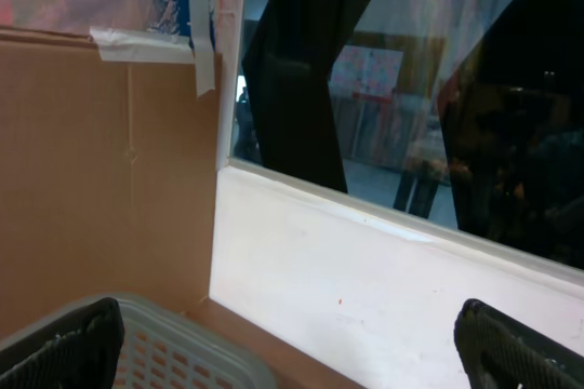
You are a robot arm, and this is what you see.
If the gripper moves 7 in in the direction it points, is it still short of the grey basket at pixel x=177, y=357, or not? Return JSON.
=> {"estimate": true}
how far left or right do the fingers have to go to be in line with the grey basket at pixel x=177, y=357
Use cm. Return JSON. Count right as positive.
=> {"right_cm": -14.0}
